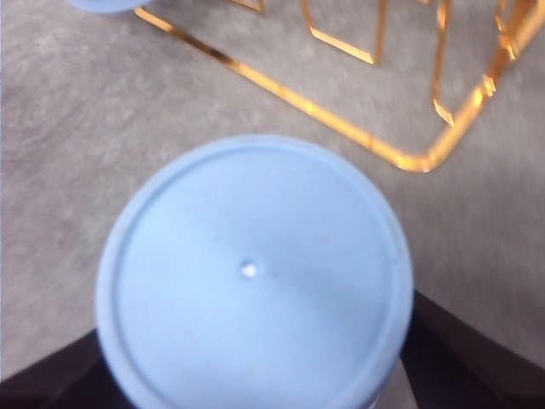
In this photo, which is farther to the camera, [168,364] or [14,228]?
[14,228]

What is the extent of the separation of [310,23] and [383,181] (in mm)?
113

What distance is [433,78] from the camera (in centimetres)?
20.2

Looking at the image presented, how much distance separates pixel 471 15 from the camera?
0.21 m

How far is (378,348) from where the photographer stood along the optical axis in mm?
70

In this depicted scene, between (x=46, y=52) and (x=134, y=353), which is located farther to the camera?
(x=46, y=52)

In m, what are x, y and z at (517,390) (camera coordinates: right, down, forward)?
(0.039, 0.031, 0.063)

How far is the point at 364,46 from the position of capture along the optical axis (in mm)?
219

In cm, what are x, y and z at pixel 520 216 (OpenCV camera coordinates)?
(10.6, 0.6, 17.0)

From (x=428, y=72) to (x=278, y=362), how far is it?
0.607ft

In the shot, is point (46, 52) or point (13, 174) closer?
point (13, 174)

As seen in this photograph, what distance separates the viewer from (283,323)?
7.3 centimetres

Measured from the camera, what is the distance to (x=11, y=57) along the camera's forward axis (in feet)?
0.90

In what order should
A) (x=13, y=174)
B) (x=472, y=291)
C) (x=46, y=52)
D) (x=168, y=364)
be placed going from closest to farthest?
(x=168, y=364), (x=472, y=291), (x=13, y=174), (x=46, y=52)

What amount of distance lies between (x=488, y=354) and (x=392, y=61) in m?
0.18

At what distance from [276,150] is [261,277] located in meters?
0.03

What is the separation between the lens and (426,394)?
7.2 centimetres

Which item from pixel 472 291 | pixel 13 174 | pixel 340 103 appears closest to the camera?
pixel 472 291

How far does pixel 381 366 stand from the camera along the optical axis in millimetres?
69

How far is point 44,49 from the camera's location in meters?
0.27

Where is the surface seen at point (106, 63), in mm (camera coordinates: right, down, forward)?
(-114, -92, 254)

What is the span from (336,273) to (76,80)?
247 millimetres

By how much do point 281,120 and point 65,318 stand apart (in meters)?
0.15
